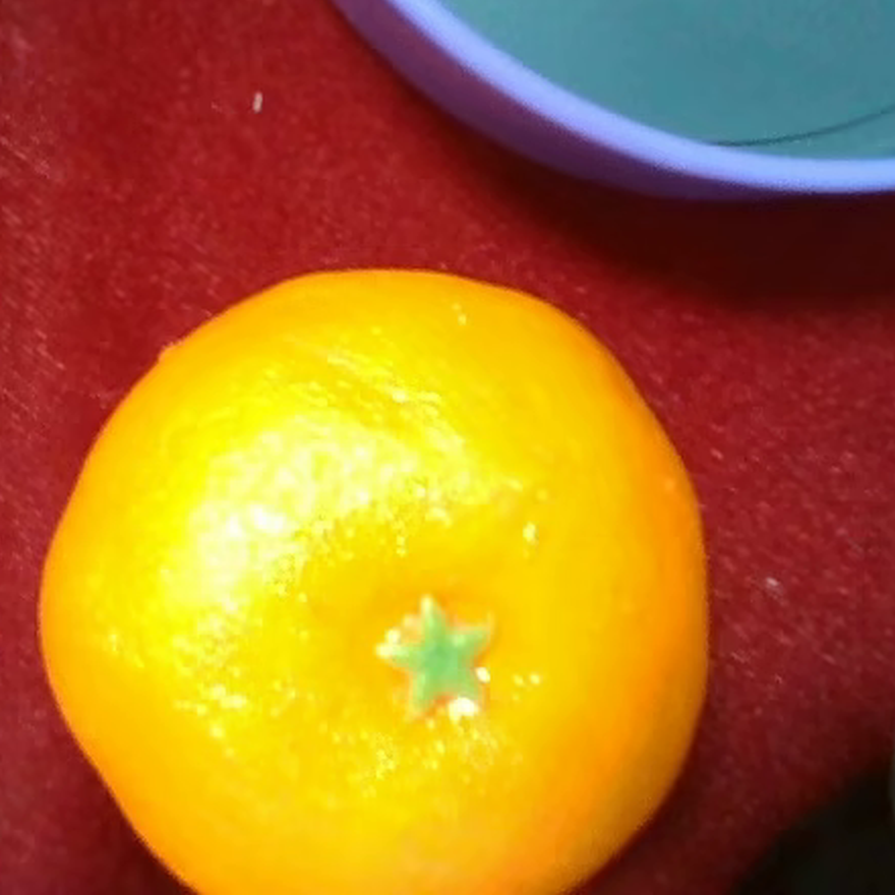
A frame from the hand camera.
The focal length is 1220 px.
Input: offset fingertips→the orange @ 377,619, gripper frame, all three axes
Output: left 0.2 in, up 0.5 in and forward 0.1 in
